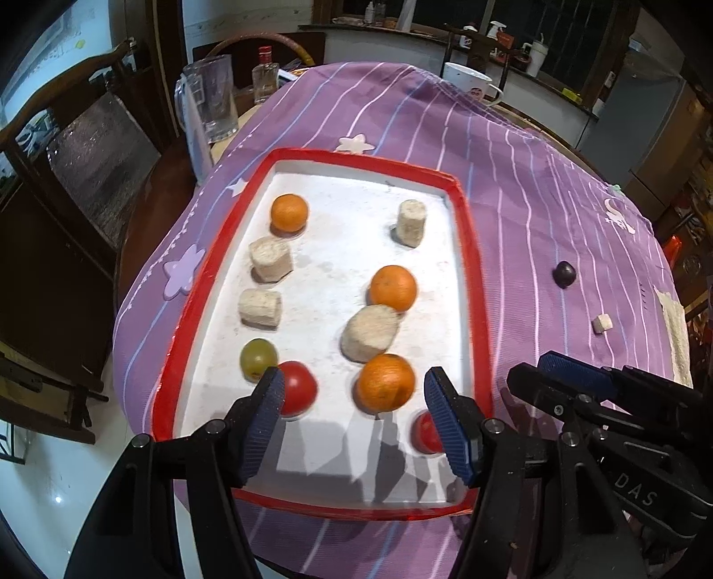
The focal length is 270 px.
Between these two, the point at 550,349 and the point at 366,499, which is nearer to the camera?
the point at 366,499

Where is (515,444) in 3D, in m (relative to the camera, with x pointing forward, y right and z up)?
(0.061, 0.046, -0.041)

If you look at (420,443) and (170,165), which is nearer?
(420,443)

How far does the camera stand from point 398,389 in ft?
0.481

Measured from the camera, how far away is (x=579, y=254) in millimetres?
278

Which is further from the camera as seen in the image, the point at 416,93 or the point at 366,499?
the point at 416,93

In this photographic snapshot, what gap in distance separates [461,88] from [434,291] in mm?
471

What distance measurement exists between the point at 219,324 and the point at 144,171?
556 mm

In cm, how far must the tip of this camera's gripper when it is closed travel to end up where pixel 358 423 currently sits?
5.6

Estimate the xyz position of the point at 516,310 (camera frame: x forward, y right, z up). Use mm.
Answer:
(221, 149, -9)

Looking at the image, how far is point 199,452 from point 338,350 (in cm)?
13.0

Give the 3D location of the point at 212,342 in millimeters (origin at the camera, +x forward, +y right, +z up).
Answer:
(179, -104, -31)

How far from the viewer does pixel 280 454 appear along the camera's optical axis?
0.488 ft

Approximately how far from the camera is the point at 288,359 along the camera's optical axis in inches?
7.07

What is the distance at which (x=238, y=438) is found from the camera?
0.229ft

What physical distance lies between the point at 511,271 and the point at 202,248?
1.001 ft

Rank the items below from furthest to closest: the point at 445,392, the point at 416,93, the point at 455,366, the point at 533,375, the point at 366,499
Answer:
the point at 416,93, the point at 455,366, the point at 366,499, the point at 533,375, the point at 445,392

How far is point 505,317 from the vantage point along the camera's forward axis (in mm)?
216

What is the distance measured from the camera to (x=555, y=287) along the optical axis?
0.243m

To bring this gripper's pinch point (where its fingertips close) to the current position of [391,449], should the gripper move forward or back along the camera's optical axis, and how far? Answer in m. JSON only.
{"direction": "forward", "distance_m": 0.026}

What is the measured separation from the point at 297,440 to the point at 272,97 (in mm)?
449

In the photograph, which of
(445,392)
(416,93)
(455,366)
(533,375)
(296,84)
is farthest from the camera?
(416,93)

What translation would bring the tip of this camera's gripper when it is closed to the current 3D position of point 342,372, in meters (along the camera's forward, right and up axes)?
(0.049, -0.008, -0.014)

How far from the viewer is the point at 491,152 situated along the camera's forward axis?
365mm

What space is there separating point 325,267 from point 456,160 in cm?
25.1

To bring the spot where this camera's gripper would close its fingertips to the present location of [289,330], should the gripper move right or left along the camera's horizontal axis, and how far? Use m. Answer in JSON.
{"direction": "left", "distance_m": 0.046}

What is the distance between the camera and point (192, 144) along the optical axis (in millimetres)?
244
